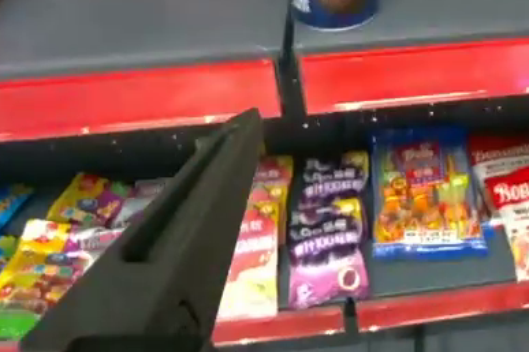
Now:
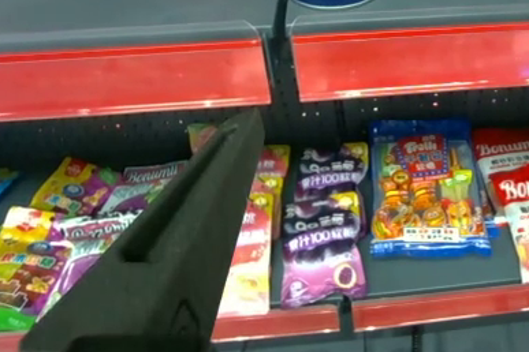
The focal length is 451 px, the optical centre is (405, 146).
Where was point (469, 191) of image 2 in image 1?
[465, 195]
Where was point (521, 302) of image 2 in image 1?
[518, 299]
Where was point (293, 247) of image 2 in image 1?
[298, 252]
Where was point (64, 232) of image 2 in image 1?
[81, 243]
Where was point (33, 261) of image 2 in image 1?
[52, 271]
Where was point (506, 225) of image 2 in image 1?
[501, 227]
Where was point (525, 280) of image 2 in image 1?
[520, 278]
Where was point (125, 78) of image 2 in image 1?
[152, 97]
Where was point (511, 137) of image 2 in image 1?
[504, 142]
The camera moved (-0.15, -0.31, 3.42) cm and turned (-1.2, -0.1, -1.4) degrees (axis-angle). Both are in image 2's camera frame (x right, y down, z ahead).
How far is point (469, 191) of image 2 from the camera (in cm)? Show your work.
Same point in image 1: (465, 195)
Lens distortion: small
Corrected for the turn = (465, 195) rotated by (1.2, 0.1, 1.4) degrees = (465, 187)
Disparity in x = 465 - 469 = -4 px, too small to triangulate
Estimated depth ≈ 65.6 cm
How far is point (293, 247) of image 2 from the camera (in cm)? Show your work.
Same point in image 1: (298, 252)
Lens distortion: small
Corrected for the turn = (298, 252) rotated by (1.2, 0.1, 1.4) degrees = (297, 239)
Disparity in y = 239 - 247 = -8 px, too small to triangulate
Estimated depth ≈ 61.7 cm
